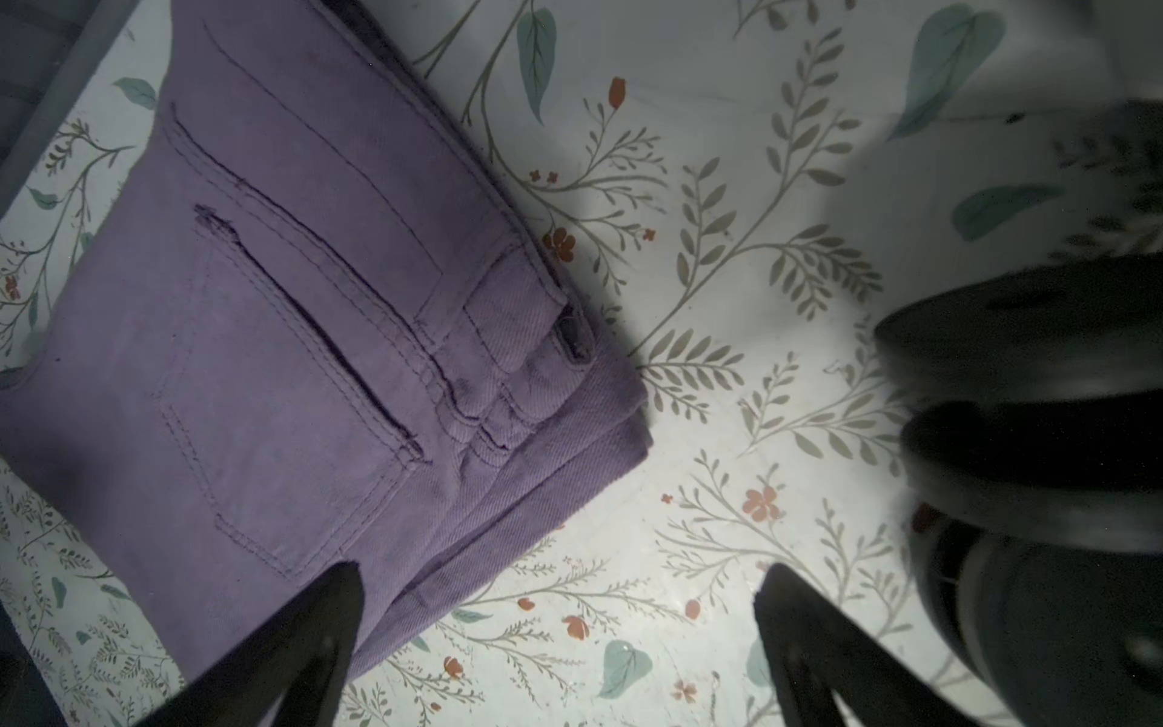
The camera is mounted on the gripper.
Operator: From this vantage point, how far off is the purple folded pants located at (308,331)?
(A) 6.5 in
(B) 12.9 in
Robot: (A)
